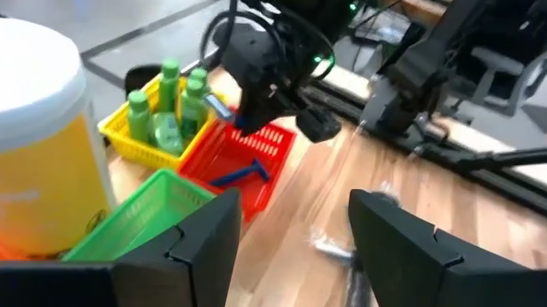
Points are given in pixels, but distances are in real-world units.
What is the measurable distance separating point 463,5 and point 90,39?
230.2cm

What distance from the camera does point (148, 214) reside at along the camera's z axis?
13.74 inches

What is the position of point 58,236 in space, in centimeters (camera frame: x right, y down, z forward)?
(-18.9, 7.3, 25.8)

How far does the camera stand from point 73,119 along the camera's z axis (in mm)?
204

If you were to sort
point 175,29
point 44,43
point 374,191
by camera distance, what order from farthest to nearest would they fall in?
1. point 175,29
2. point 374,191
3. point 44,43

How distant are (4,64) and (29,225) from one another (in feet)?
0.411

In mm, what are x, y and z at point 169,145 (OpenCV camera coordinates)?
(-146, -12, 415)

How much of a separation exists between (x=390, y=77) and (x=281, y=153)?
236mm

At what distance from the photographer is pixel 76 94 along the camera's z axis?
20.3cm

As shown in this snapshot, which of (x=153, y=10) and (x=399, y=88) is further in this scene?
(x=153, y=10)

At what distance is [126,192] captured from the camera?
0.379 m

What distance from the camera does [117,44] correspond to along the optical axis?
6.786ft

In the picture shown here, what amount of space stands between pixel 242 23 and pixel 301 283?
0.979 feet

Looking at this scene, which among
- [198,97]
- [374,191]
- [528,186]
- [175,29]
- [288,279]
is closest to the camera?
[288,279]

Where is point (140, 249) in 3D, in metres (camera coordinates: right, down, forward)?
(-0.029, 0.021, 0.063)

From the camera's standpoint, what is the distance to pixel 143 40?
217.8 centimetres

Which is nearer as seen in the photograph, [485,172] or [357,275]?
[357,275]

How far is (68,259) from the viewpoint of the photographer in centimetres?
25.9

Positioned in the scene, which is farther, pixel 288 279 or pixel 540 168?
pixel 540 168

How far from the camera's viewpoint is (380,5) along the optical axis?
12.79 inches

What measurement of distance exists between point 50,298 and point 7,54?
22.9 centimetres

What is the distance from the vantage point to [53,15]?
2131 millimetres

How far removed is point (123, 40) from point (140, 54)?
0.218 m
